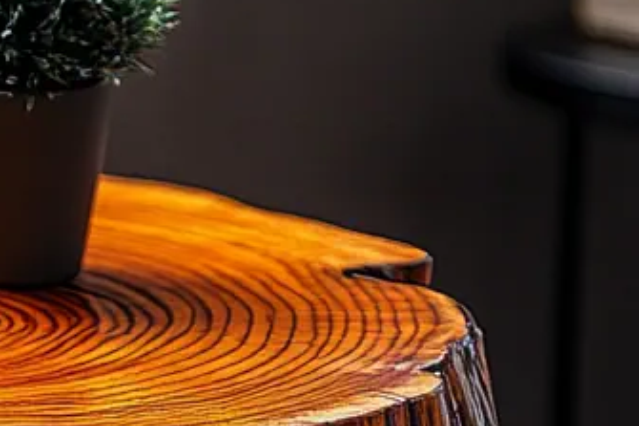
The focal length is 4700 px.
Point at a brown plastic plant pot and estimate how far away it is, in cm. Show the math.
Location: (12, 180)
Endpoints: (6, 92), (12, 289)
Apparent size = √((12 - 6)² + (289 - 92)²) = 197 px
Physical size ≈ 6.8 cm
Distance = focal length × physical size / apparent size = 4700 × 6.8 / 197 = 162.2 cm
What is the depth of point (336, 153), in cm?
209.1
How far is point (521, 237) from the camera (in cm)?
220.4
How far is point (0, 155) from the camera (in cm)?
162.0
